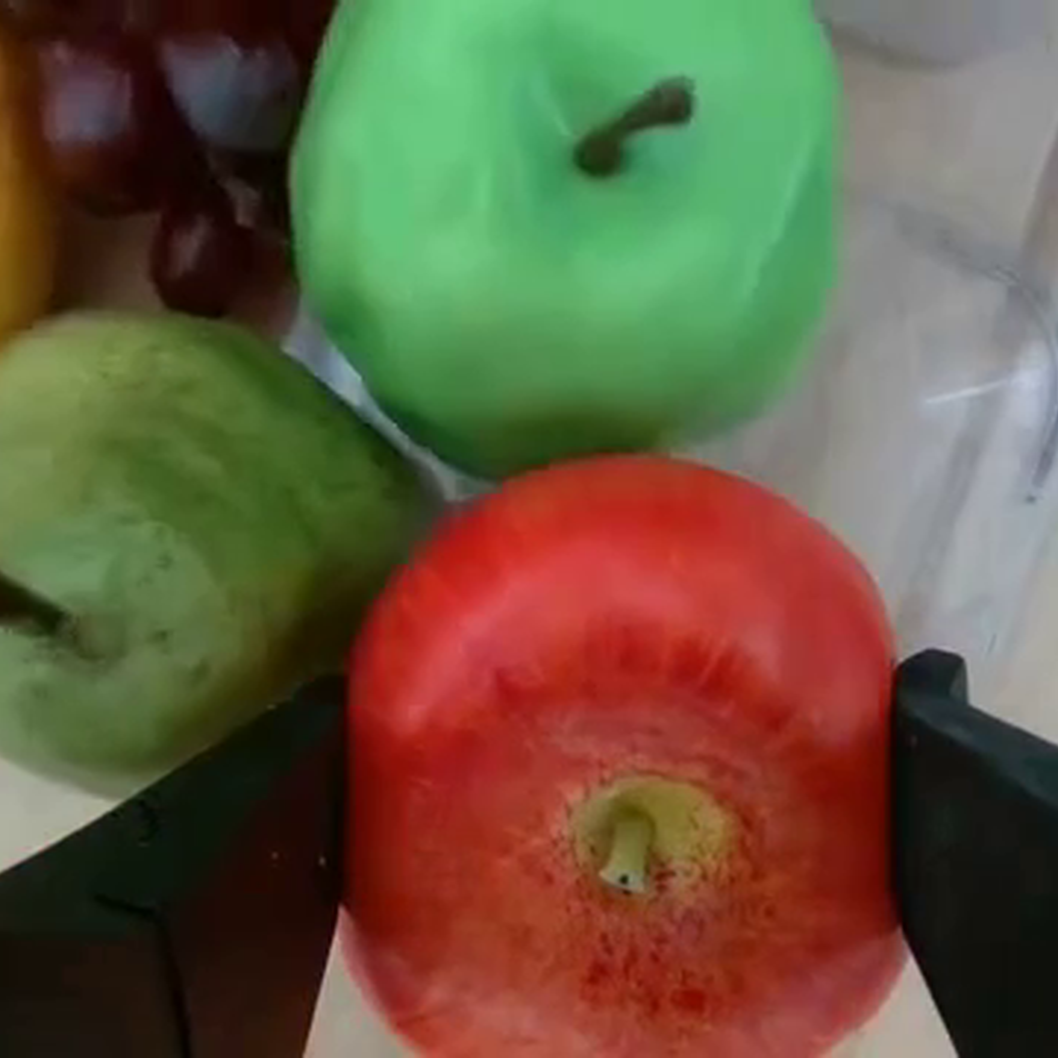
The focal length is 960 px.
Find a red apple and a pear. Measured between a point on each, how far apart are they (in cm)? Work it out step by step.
Red apple: pixel (621, 768), depth ≈ 9.2 cm
Pear: pixel (124, 545), depth ≈ 10.5 cm
Offset across the image ≈ 5.8 cm
Depth offset = 10.5 − 9.2 = 1.3 cm
Distance = √(offset across the image² + depth offset²) = √(5.8² + 1.3²) = 5.9 cm
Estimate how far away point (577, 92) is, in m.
0.11
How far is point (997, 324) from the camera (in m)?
0.18
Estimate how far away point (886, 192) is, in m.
0.18
